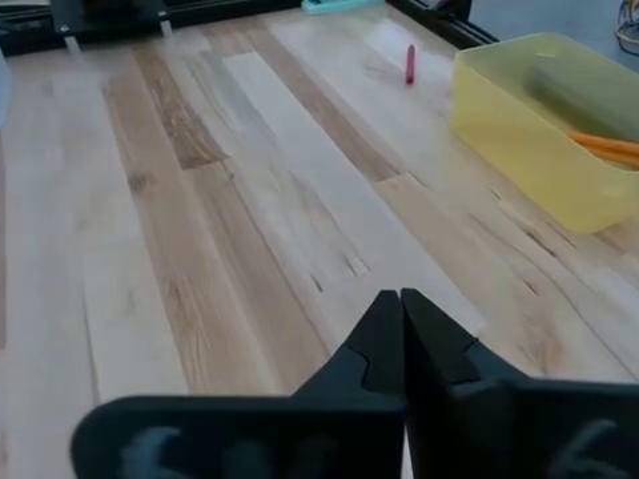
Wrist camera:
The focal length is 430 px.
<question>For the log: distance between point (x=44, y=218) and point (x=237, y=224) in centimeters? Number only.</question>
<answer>14.5</answer>
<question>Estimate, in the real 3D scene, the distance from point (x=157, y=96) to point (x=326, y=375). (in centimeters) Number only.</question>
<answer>45.5</answer>
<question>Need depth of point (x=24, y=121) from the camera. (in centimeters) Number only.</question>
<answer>42.6</answer>
